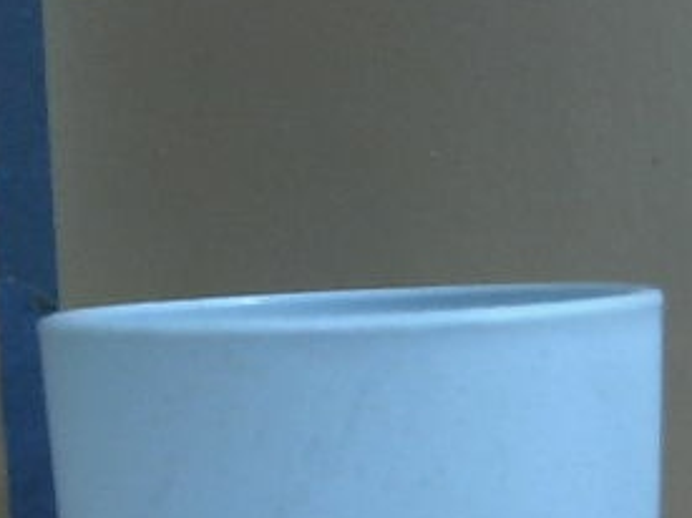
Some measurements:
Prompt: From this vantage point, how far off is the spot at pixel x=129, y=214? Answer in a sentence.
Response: Looking through the camera, the spot at pixel x=129, y=214 is about 0.187 metres away.

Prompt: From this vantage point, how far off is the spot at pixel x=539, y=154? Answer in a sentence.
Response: Looking through the camera, the spot at pixel x=539, y=154 is about 0.198 metres away.

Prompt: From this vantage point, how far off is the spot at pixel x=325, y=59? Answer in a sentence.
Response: Looking through the camera, the spot at pixel x=325, y=59 is about 0.194 metres away.

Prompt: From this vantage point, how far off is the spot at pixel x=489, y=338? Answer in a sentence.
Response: Looking through the camera, the spot at pixel x=489, y=338 is about 0.121 metres away.

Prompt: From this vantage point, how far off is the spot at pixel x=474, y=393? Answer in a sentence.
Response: Looking through the camera, the spot at pixel x=474, y=393 is about 0.119 metres away.

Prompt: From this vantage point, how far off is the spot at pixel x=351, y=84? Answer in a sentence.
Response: Looking through the camera, the spot at pixel x=351, y=84 is about 0.194 metres away.

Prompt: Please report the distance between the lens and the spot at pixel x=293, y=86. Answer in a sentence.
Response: The distance between the lens and the spot at pixel x=293, y=86 is 0.193 metres.

